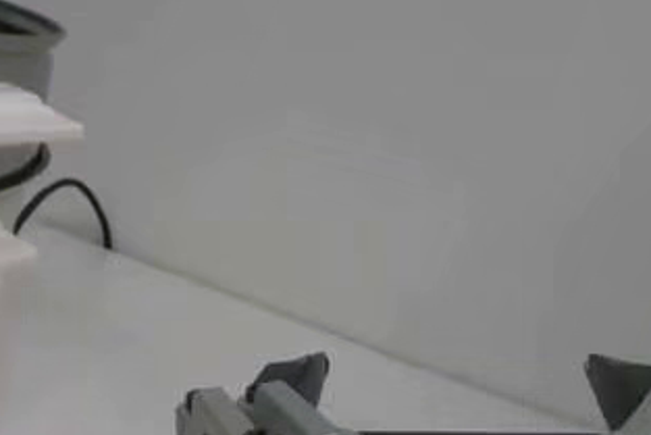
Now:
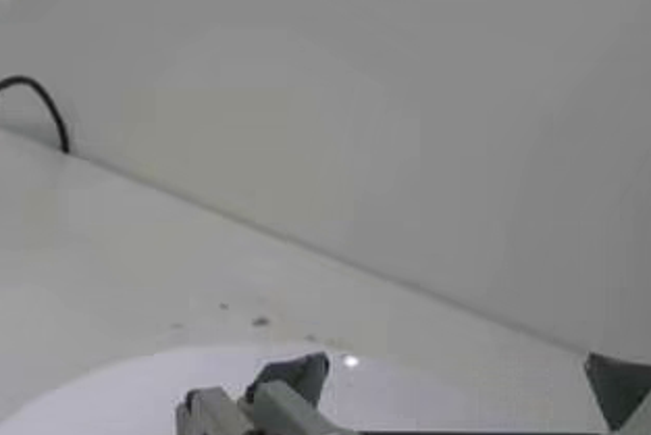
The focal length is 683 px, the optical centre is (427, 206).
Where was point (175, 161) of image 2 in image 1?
[218, 254]
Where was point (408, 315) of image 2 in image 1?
[460, 407]
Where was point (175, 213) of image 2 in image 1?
[220, 308]
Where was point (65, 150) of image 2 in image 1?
[107, 246]
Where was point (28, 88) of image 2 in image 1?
[73, 189]
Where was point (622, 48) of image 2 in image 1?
out of view
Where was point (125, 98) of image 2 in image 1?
[168, 194]
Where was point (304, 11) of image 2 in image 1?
[344, 104]
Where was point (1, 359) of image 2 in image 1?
out of view
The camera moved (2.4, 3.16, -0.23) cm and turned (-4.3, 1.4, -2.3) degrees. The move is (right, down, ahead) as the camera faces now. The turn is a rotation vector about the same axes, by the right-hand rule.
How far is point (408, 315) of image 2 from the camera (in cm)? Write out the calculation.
Same point in image 1: (460, 407)
Lens distortion: small
With the camera's turn undone = (460, 407) rotated by (4.3, -1.4, 2.3) degrees = (436, 353)
Disparity in y = 353 - 315 = 38 px
Pixels from centre = 353 - 206 = 147 px
Depth = (focal length * move down - pixels from centre * move ahead) / disparity = (683 * 3.16 - 147 * (-0.23)) / 38 = (2158.28 - (-33.81)) / 38 = 2192.09 / 38 = 57.7 cm
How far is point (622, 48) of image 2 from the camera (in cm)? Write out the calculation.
Same point in image 1: out of view, so can't triangulate
Depth ~ 53.9 cm
